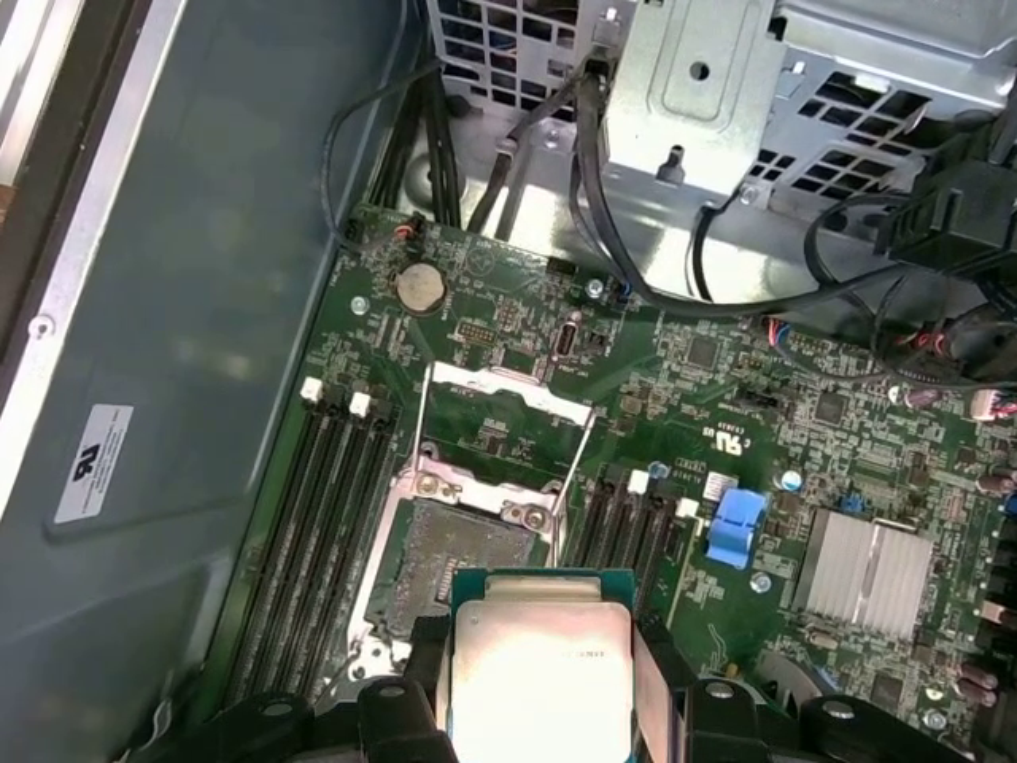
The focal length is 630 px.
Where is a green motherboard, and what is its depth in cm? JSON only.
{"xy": [696, 406], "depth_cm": 26.6}
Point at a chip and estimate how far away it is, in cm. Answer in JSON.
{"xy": [704, 350], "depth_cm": 26.8}
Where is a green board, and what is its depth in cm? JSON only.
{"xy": [669, 385], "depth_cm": 26.7}
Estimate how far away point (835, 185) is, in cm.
26.7
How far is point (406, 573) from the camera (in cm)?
25.9
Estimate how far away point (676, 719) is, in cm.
10.6
